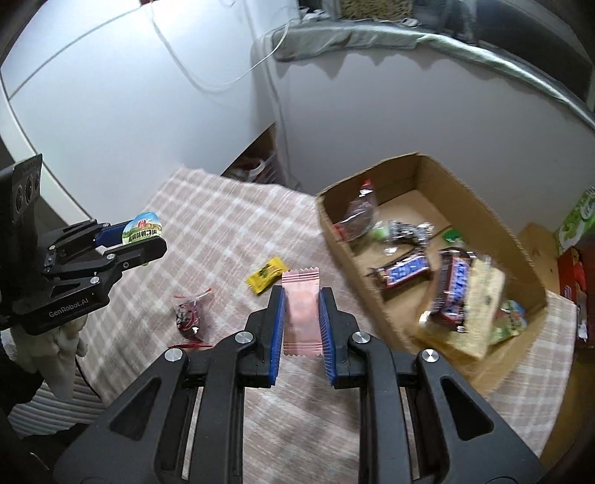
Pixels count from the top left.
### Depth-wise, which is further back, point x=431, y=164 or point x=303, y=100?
point x=303, y=100

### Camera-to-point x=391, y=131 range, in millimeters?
568

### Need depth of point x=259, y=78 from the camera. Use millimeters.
585

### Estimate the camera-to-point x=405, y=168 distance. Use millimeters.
270

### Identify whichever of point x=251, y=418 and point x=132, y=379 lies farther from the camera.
point x=132, y=379

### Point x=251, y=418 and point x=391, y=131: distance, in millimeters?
696

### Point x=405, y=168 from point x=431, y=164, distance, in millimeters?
37

